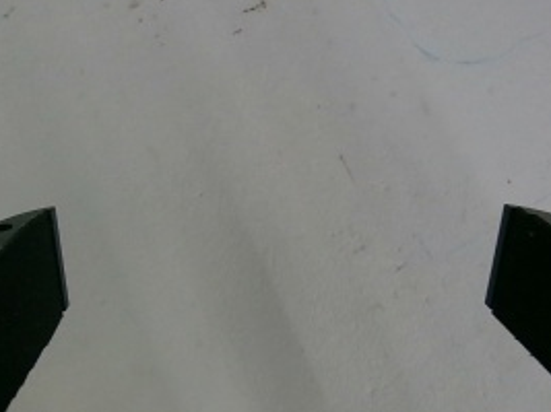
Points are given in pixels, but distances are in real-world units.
**Question:** Based on this photo, what's the distance between pixel (110, 38) and pixel (302, 326)? Say it as you would aloud.
**Answer:** one hundred seventy-four millimetres

**Question:** More than 90 millimetres between the camera and pixel (110, 38)?
**Answer:** yes

**Question:** What's the depth of pixel (60, 221) in this frame? Say it as you would aloud.
**Answer:** two hundred seven millimetres

**Question:** Need to know the nearer one: pixel (312, 244) or pixel (17, 334).
**Answer:** pixel (17, 334)

**Question:** Estimate how far from the lens pixel (71, 349) is. Say it as you would aloud.
**Answer:** one hundred ninety-nine millimetres

**Question:** how far away is pixel (258, 62) from the camera in this shot
Say it as you would aloud.
**Answer:** two hundred twenty-seven millimetres

**Question:** camera to pixel (302, 326) distance pls
Say it as you would aloud.
**Answer:** two hundred ten millimetres

